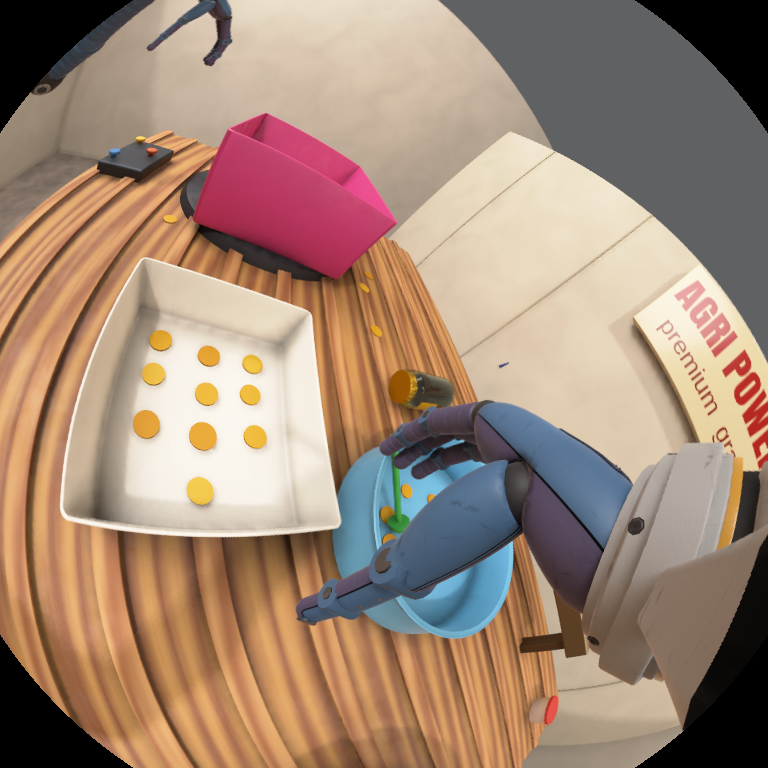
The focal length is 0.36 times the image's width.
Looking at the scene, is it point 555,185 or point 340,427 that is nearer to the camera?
point 340,427

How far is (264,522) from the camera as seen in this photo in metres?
0.29

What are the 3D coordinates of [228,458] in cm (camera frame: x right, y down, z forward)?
(-19.6, 9.4, 30.3)

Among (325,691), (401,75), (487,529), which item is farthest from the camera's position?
(401,75)

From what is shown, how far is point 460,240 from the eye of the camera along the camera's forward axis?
155.7 centimetres

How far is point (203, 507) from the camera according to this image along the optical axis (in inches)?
9.77

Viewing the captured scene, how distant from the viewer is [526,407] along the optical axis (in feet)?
3.65

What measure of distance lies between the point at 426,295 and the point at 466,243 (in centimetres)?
63.0

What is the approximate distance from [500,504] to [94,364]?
33.3cm

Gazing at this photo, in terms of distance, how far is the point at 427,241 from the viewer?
70.01 inches

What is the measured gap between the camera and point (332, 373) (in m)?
0.54

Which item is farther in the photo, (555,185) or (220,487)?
(555,185)

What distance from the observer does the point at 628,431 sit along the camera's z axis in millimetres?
758

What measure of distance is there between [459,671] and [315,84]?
297.2cm

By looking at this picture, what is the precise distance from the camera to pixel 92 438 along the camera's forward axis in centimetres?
16.5

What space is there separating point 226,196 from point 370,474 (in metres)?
0.58

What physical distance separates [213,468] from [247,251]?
1.532 ft

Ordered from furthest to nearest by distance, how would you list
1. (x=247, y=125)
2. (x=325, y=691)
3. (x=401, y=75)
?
(x=401, y=75)
(x=247, y=125)
(x=325, y=691)

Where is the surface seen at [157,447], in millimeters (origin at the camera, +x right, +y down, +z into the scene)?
(-265, 74, 241)

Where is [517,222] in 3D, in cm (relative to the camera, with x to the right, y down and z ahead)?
(76.2, -92.1, 126.3)

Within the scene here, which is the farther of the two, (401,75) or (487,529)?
(401,75)

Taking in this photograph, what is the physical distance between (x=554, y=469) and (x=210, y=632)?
35.7 cm

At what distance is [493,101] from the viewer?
4.493 feet
